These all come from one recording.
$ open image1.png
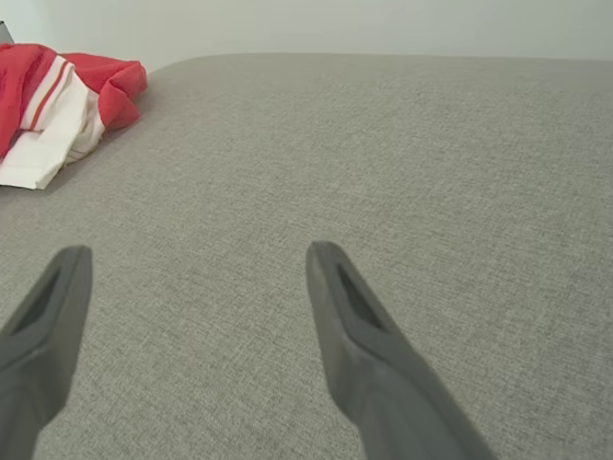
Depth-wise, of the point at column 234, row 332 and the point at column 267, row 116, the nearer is the point at column 234, row 332.
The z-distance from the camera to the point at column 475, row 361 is 7 inches.
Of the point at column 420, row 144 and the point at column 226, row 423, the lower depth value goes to the point at column 226, row 423.
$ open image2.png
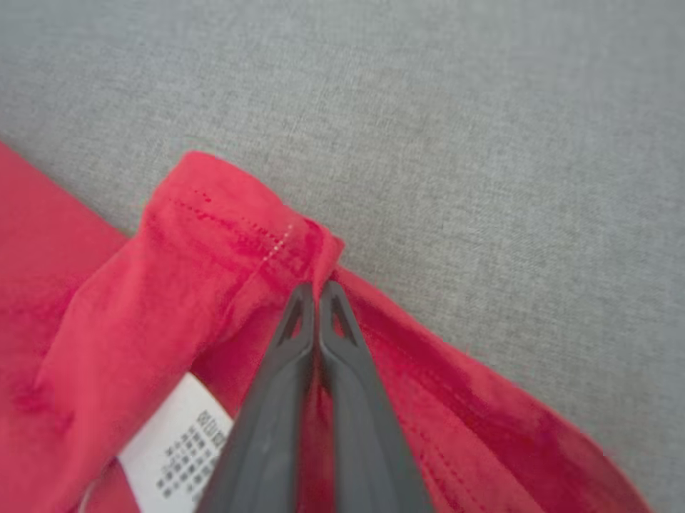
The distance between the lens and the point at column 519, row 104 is 6 inches.
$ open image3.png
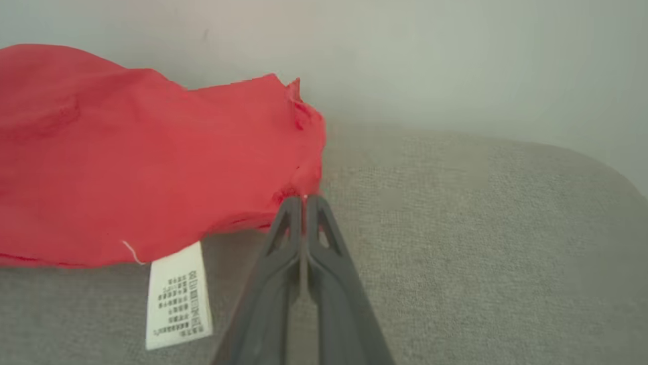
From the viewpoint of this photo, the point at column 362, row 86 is 17 inches away.
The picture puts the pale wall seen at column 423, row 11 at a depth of 15 inches.
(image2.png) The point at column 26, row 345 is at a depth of 4 inches.
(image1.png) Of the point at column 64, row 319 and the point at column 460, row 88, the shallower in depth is the point at column 64, row 319.
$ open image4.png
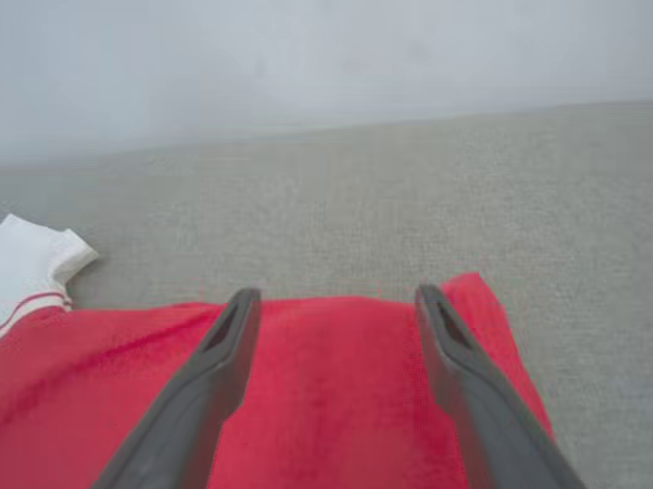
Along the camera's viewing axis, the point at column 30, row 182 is 15 inches out.
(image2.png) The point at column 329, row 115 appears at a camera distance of 6 inches.
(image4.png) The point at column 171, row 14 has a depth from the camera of 18 inches.
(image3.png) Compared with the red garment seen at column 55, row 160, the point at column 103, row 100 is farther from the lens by 2 inches.
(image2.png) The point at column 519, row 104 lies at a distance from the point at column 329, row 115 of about 3 inches.
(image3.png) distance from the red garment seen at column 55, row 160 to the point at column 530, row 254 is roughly 14 inches
